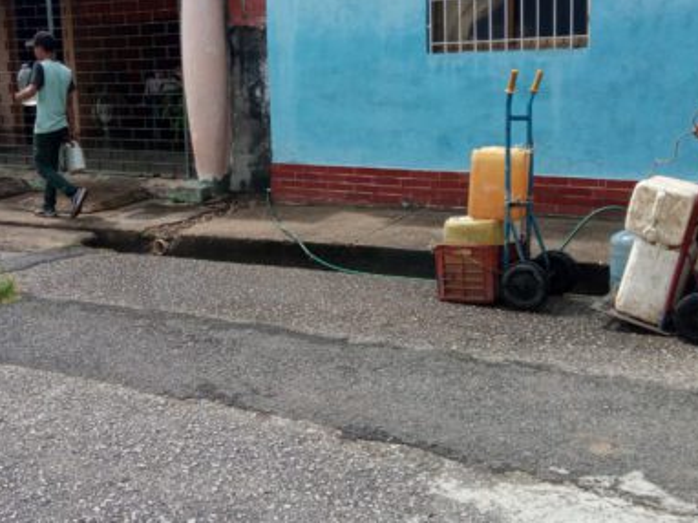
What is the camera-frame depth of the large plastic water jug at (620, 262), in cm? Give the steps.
Opposite edges: (625, 230), (610, 293)
Physical size across the view ~ 39.0 cm
Size in the image = sqrt((625 - 610)**2 + (293 - 230)**2) = 65 px
Focal length ~ 940 px
Distance = focal length * physical size / size in the image = 940 * 39.0 / 65 = 564.0 cm
